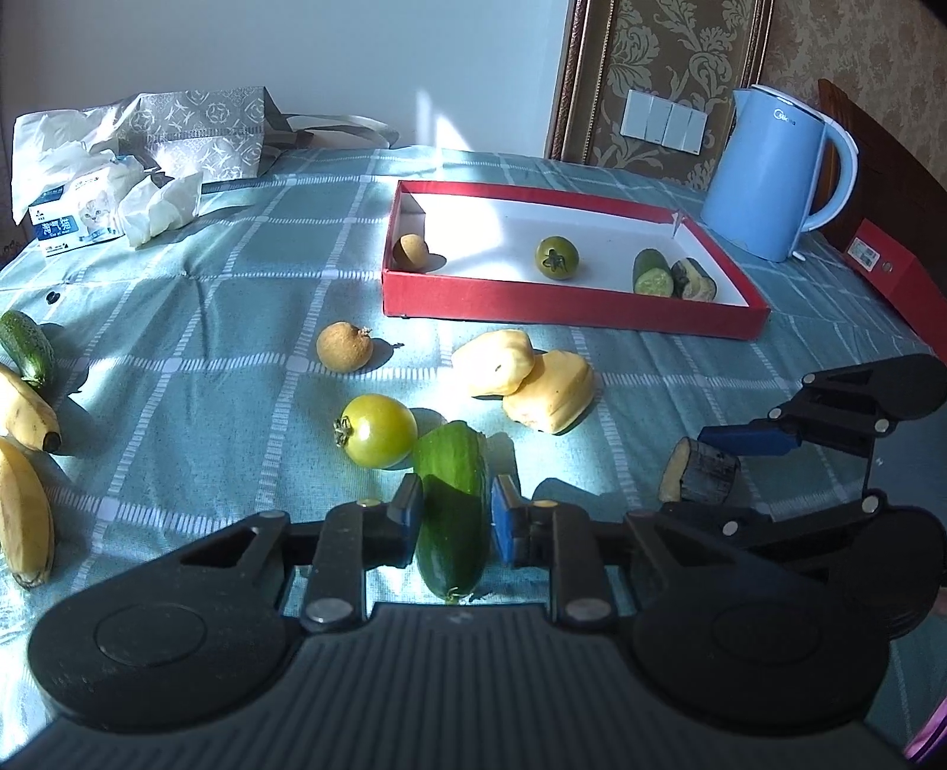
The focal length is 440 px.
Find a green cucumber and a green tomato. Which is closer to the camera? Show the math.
Green cucumber: pixel (453, 492), depth ≈ 13.9 cm
Green tomato: pixel (557, 257), depth ≈ 31.7 cm
Compare the depths: 13.9 < 31.7
Closer to the camera: green cucumber
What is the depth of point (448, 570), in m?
0.127
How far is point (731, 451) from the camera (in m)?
0.190
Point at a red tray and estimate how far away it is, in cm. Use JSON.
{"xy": [569, 308], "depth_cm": 28.6}
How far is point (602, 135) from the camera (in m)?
0.657
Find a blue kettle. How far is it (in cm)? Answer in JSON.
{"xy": [770, 172], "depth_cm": 41.9}
